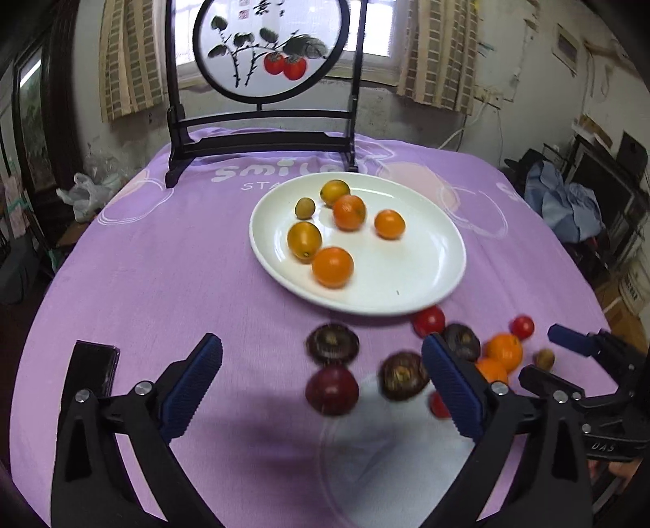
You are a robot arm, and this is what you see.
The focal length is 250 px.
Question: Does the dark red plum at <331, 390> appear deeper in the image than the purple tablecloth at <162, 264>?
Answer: no

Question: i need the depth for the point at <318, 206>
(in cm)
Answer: about 34.1 cm

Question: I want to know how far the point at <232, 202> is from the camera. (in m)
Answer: about 0.343 m

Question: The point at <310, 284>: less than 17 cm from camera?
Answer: no

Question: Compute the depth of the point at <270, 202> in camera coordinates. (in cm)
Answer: about 30.7 cm

